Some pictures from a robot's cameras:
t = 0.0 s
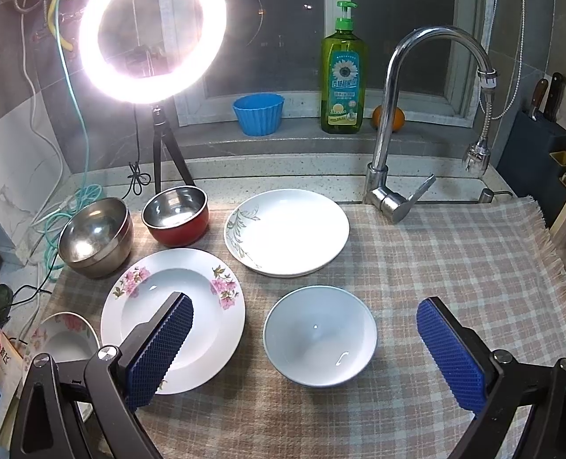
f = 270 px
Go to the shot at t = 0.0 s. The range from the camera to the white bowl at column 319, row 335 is 28.3 centimeters.
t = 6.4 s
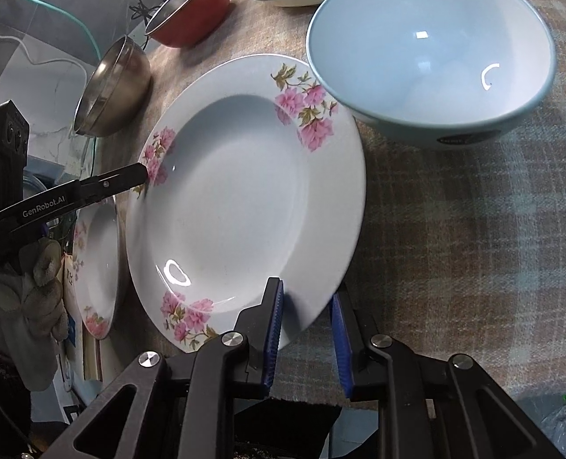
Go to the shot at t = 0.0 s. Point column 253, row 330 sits 31.1 centimeters from the camera.
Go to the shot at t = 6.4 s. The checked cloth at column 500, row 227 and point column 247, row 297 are 14.1 centimeters apart.
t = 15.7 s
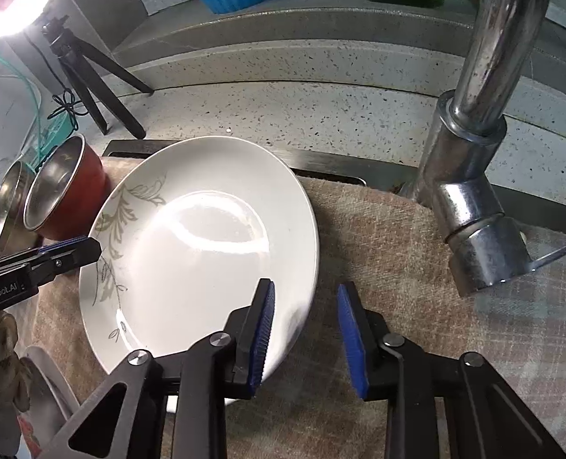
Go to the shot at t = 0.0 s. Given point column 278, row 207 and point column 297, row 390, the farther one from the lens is point column 278, row 207.
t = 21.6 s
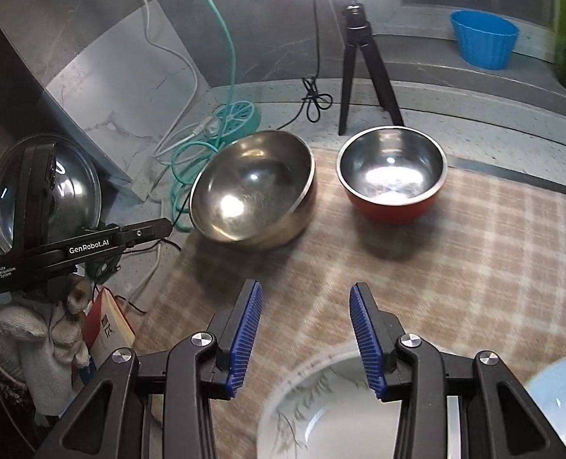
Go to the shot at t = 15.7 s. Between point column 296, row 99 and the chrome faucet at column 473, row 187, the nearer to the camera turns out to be the chrome faucet at column 473, row 187.
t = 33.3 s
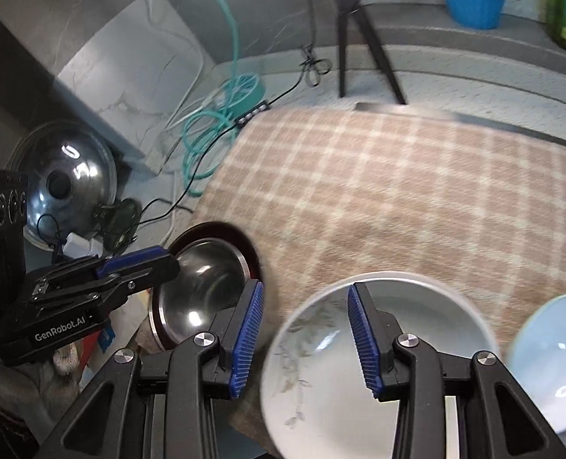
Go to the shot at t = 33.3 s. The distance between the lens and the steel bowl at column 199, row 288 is 26.3 centimeters.
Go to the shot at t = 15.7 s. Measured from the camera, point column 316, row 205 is 17.1 centimeters away.
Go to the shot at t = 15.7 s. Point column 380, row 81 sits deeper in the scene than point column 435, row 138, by 12.2 centimeters.
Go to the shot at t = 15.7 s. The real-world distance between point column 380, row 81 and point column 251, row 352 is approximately 26.2 centimeters.
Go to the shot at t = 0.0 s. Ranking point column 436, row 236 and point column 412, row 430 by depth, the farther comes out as point column 436, row 236.
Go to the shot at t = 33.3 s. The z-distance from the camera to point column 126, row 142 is 48.7 centimeters.
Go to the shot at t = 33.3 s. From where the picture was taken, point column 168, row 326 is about 24.6 centimeters away.
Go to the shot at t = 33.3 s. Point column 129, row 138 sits 48.2 centimeters from the camera.
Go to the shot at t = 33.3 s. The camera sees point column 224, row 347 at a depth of 7.8 centimeters.
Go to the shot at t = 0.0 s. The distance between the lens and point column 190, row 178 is 51.0 centimeters.
